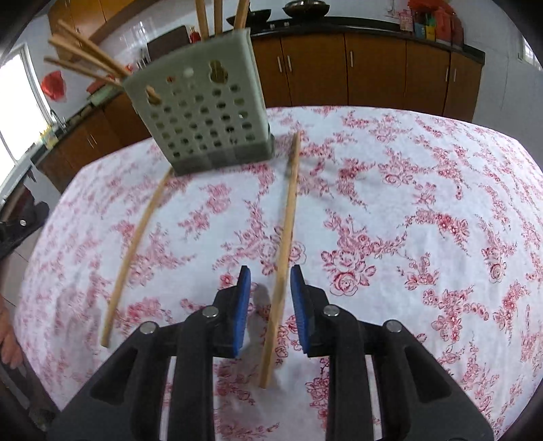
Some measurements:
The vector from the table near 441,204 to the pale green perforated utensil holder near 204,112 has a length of 0.25 m.
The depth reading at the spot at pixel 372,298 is 0.12 m.
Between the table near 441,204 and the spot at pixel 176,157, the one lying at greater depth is the spot at pixel 176,157.
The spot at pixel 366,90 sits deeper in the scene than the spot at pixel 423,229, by 0.90 m.
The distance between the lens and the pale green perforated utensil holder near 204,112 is 0.18 m.
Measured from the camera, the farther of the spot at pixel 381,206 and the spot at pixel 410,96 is the spot at pixel 410,96.
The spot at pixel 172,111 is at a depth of 0.17 m.
